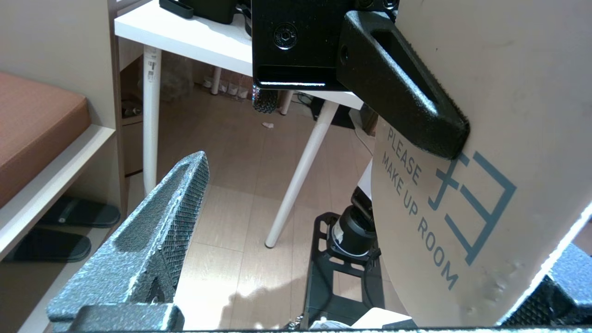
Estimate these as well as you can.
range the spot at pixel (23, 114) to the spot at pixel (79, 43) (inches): 7.5
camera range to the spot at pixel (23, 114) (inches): 25.1
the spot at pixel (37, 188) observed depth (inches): 24.3
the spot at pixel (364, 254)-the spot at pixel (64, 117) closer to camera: spot at pixel (364, 254)
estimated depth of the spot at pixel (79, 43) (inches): 26.4
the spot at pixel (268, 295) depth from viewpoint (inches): 41.4
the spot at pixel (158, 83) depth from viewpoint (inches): 30.6
